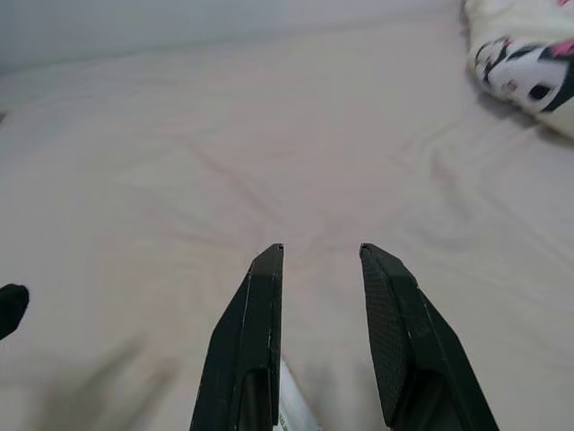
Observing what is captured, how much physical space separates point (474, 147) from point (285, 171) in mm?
206

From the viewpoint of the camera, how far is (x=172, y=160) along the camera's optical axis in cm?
50.5

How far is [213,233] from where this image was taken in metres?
0.378

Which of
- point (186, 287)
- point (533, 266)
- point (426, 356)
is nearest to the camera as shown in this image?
point (426, 356)

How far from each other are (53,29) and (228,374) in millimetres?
1160

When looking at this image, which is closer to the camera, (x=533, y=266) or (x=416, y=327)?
(x=416, y=327)

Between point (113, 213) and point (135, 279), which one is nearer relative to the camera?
point (135, 279)

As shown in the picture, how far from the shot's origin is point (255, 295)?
0.081 meters

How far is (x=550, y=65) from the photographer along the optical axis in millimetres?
333

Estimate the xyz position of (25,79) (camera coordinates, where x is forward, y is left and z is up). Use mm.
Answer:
(976, 692, 351)

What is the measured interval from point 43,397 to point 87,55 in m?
0.944

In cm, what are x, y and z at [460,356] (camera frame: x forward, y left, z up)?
(6.9, -3.3, -2.7)

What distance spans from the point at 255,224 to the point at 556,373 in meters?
0.262

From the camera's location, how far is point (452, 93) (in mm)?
474

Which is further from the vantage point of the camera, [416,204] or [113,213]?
[113,213]

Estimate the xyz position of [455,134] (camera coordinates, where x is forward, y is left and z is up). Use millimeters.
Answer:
(410, -191, 86)

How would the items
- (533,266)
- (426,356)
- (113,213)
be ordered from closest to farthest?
(426,356) < (533,266) < (113,213)

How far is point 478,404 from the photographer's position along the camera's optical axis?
0.062 m

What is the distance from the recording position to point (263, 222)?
1.229ft

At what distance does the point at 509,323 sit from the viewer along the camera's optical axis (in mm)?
243

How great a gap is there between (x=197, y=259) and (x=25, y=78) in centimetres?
95.5

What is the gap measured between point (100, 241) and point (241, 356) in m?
0.393

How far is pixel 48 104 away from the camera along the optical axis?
2.645ft
